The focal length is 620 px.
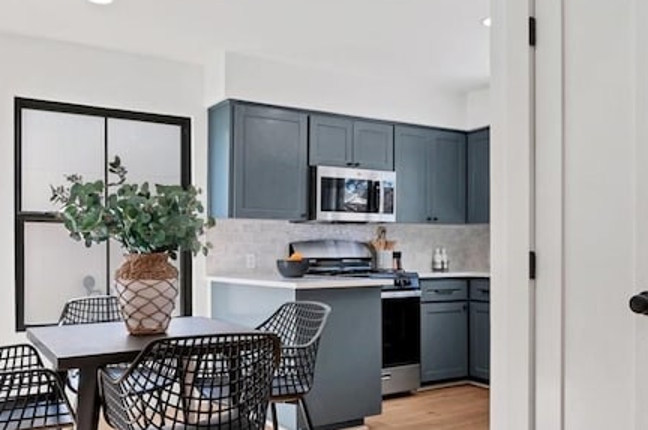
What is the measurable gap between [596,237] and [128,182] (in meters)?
3.29

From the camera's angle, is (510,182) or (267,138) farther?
(267,138)

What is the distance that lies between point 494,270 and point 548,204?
335 millimetres

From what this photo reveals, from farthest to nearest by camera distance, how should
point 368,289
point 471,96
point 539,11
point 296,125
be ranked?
point 471,96 → point 296,125 → point 368,289 → point 539,11

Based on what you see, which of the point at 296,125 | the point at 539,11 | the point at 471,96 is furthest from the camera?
the point at 471,96

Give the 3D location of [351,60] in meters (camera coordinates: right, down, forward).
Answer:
(0.20, -1.18, 4.83)

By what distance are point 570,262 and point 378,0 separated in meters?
2.15

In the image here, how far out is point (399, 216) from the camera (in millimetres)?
5477

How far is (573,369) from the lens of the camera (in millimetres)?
2078

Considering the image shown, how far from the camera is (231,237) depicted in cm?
481

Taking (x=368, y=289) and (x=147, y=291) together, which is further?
(x=368, y=289)

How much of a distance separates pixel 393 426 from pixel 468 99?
10.7ft

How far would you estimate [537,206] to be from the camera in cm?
223

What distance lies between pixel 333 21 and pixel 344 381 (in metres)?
2.27

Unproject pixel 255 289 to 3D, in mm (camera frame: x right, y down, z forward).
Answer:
(-454, 497, 4048)

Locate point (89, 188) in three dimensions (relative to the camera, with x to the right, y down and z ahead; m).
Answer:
(-0.92, -0.11, 2.36)

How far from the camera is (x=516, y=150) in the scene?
229 cm

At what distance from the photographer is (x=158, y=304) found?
242cm

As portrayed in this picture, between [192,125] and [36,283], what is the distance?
1639mm

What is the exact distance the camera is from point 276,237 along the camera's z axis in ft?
16.6

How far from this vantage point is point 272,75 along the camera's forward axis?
475cm

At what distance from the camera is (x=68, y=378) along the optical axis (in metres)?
2.68

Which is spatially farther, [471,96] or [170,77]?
[471,96]
